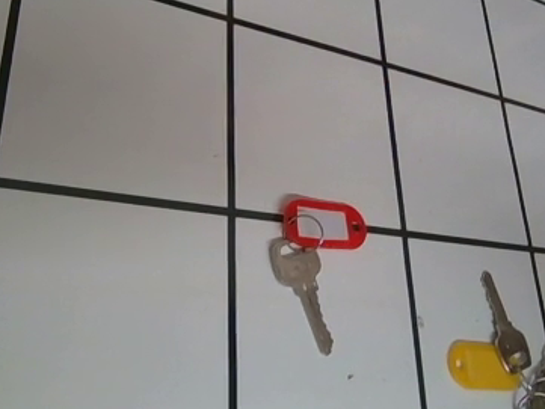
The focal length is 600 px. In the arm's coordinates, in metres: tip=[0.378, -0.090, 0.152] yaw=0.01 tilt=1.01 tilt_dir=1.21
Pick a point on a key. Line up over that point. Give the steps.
Key: at (299, 284)
Where the gripper would land: (58, 396)
Error right in the picture ≈ 0.098 m
Error up in the picture ≈ 0.050 m
Picture right, in the arm's axes = (cos(yaw), sin(yaw)) = (cos(0.01), sin(0.01)) = (1.000, 0.010)
Picture up, in the arm's axes = (-sin(yaw), cos(yaw)) = (-0.010, 1.000)
Move = error right × picture right + error up × picture up = 0.098 × (1.000, 0.010) + 0.050 × (-0.010, 1.000) = (0.098, 0.051) m
New position = tip + move = (0.378, -0.090) + (0.098, 0.051) = (0.476, -0.039) m
Length of the move = √(0.098² + 0.051²) = 0.110 m
Lined up before the move (within 0.02 m)? 0.110 ≥ 0.02, so no
